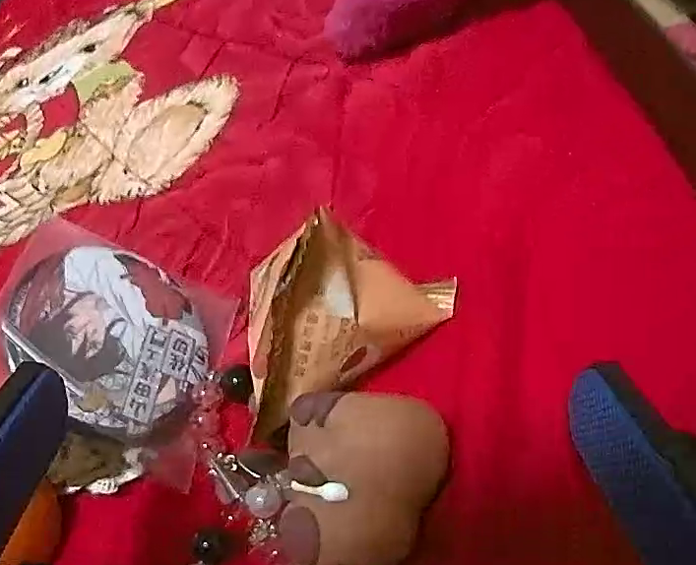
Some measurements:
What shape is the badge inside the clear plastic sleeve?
The badge is round.
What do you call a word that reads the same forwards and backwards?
A palindrome
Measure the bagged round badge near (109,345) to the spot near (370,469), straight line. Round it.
8 cm.
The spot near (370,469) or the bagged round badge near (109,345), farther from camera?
The bagged round badge.
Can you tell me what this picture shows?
A gripper's two blue-padded jaws hover over a red cloth holding a badge in a clear sleeve, a crumpled orange-tan packet, a brown rounded object, some beads and a cotton swab.
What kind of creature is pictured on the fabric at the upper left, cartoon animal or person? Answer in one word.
Animal
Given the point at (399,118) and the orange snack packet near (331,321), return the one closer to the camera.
The orange snack packet near (331,321).
